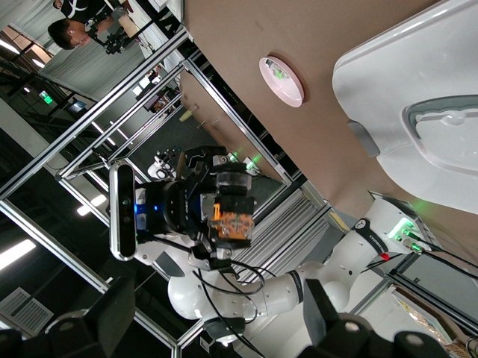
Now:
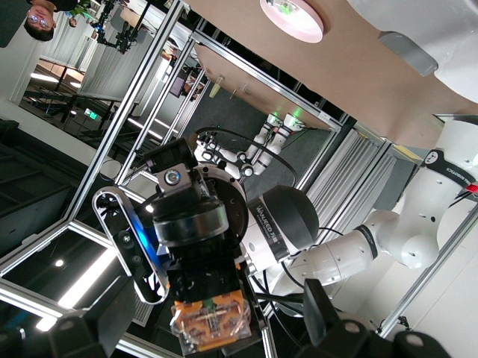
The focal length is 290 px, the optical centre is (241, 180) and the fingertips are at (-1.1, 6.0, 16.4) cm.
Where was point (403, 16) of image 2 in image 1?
[366, 115]
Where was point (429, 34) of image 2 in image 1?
[378, 132]
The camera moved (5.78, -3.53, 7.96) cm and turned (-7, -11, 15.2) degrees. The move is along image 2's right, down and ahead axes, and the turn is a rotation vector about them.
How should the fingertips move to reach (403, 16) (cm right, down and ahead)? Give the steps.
Match in image 1: (366, 115)
Lens distortion: small
Corrected for the turn = (366, 115) rotated by (7, 11, -15.2) degrees = (415, 24)
Shift in x = 415 - 403 = 12 px
Pixels from centre = 415 - 241 = 174 px
Depth = (focal length * move right - pixels from centre * move ahead) / shift = (290 * 5.78 - 174 * 7.96) / 12 = (1676.2 - 1385.04) / 12 = 291.16 / 12 = 24.3 cm
Right of the camera ≈ 13.9 cm
Down from the camera ≈ -14.0 cm
Offset = (right, down, depth) - fingertips = (13.9, -14.0, 24.3) - (-1.1, 6.0, 16.4) = (15.0, -20.0, 7.9) cm
Between the fingers? no
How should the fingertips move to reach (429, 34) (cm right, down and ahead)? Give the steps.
Match in image 1: (378, 132)
Lens distortion: small
Corrected for the turn = (378, 132) rotated by (7, 11, -15.2) degrees = (434, 38)
Shift in x = 434 - 429 = 5 px, too small to triangulate
Depth by eye ≈ 24.7 cm
Right of the camera ≈ 16.2 cm
Down from the camera ≈ -12.6 cm
Offset = (right, down, depth) - fingertips = (16.2, -12.6, 24.7) - (-1.1, 6.0, 16.4) = (17.3, -18.6, 8.3) cm
Between the fingers? no
